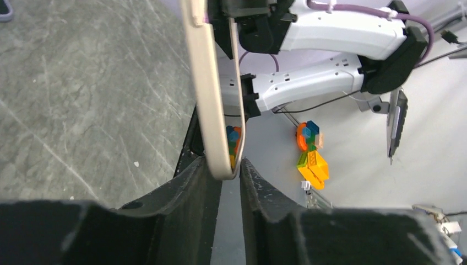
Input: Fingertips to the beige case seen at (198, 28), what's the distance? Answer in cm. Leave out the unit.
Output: 8
